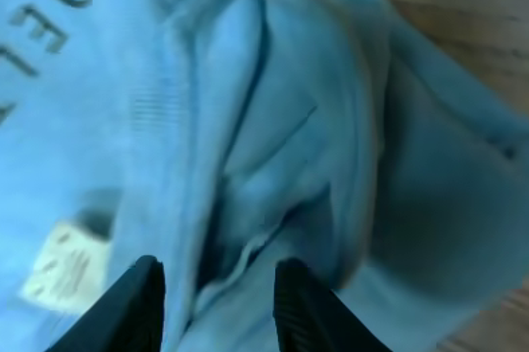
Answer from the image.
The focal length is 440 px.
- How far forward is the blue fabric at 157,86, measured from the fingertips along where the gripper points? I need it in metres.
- 0.042 m
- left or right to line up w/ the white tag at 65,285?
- Left
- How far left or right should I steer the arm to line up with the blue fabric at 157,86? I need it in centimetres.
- Left: 1.7 cm
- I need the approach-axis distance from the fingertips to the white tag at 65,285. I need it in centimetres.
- 3.7 cm
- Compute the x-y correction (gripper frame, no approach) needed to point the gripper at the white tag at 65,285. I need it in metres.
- Left: 0.051 m, down: 0.039 m
